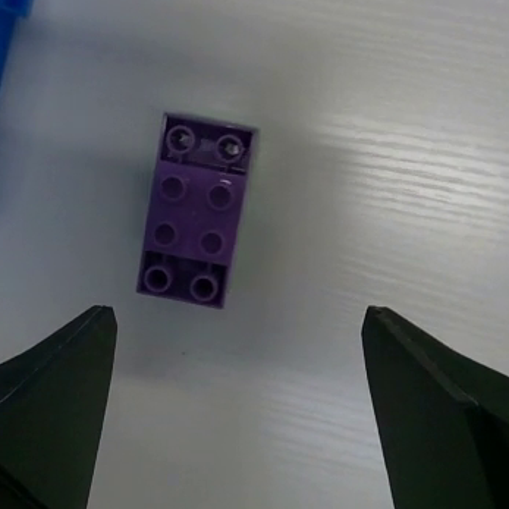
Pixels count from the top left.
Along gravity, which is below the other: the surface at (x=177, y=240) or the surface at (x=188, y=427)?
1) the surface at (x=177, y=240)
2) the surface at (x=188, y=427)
2) the surface at (x=188, y=427)
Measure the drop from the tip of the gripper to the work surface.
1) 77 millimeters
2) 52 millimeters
1) 77 millimeters
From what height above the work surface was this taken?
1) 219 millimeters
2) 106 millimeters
1) 219 millimeters
